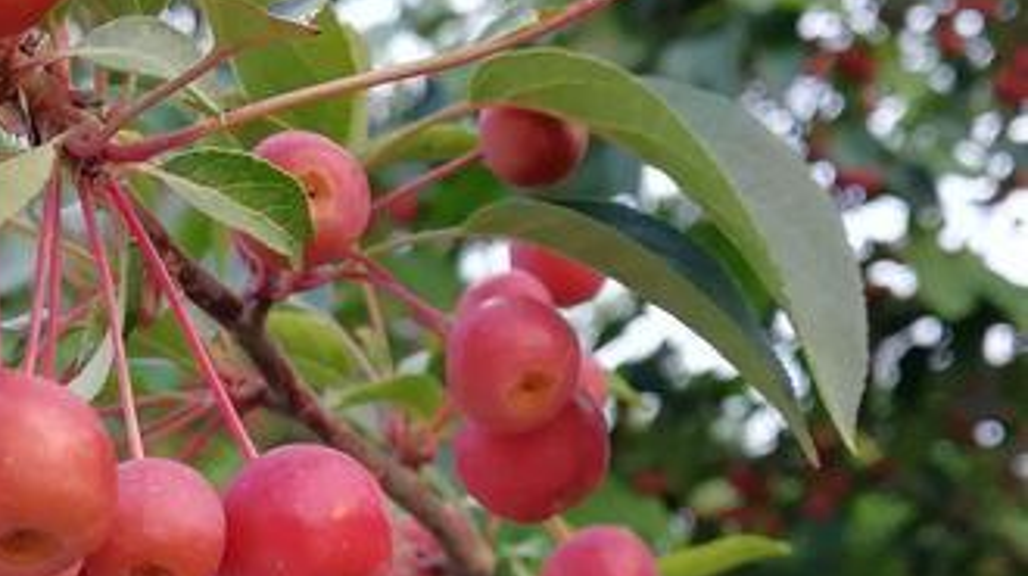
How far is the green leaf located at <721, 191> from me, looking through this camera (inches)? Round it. Maybe 11 inches.
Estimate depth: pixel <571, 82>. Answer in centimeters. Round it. Depth: 29 centimeters.
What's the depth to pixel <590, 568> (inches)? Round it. Roughly 14 inches from the viewpoint.
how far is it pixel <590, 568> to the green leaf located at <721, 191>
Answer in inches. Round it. Just about 3 inches.
